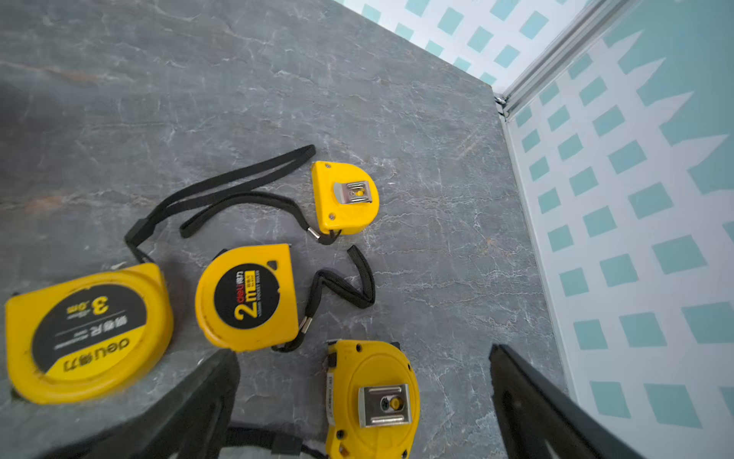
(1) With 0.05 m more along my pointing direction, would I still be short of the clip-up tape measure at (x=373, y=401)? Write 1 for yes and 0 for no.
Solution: 0
